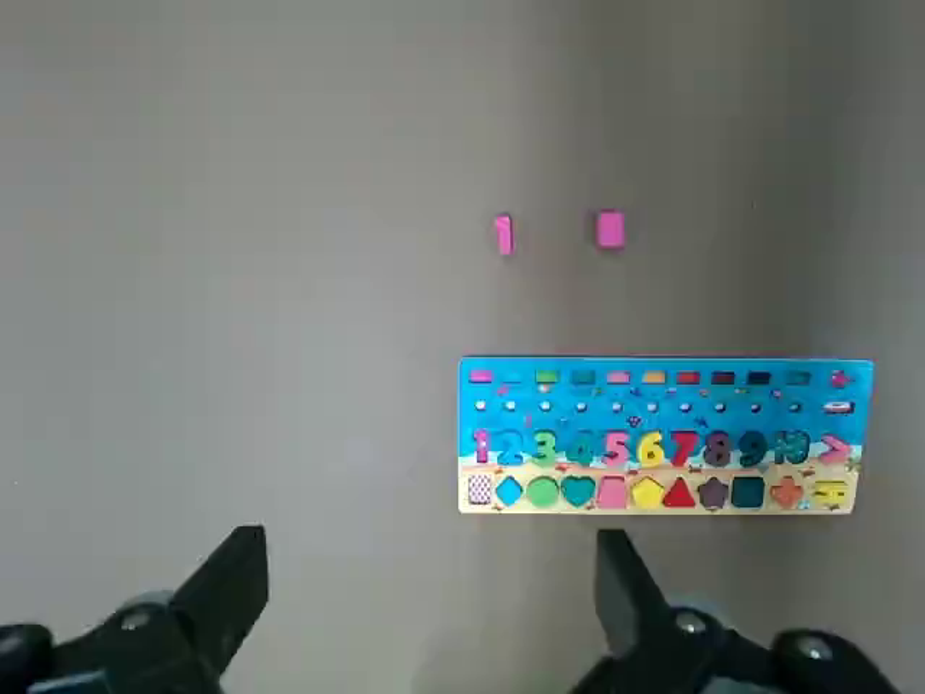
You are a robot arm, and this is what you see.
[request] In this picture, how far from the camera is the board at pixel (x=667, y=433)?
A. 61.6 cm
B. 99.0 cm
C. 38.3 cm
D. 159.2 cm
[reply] A
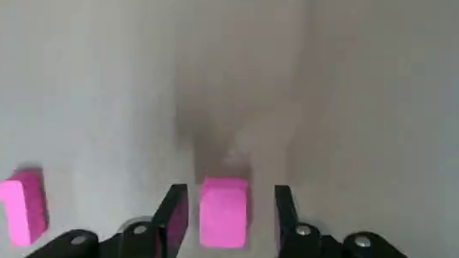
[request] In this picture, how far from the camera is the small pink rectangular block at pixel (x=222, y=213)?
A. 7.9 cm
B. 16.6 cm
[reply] B
